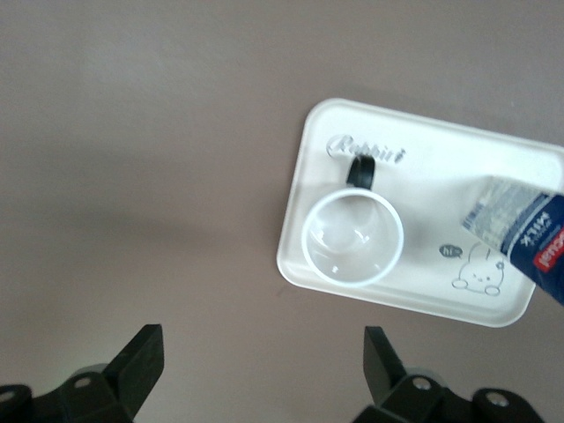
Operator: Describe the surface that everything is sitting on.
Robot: It is a plain, smooth, brownish-grey surface.
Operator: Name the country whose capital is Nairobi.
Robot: Nairobi is the capital of Kenya.
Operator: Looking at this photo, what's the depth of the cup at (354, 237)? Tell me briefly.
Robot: Maybe 0.407 metres.
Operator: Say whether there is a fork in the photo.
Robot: No, there isn't.
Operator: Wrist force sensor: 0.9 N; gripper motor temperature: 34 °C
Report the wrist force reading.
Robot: 0.9 N
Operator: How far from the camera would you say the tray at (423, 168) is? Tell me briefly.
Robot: The tray at (423, 168) sits about 0.388 metres away.
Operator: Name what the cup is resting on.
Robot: A white tray.
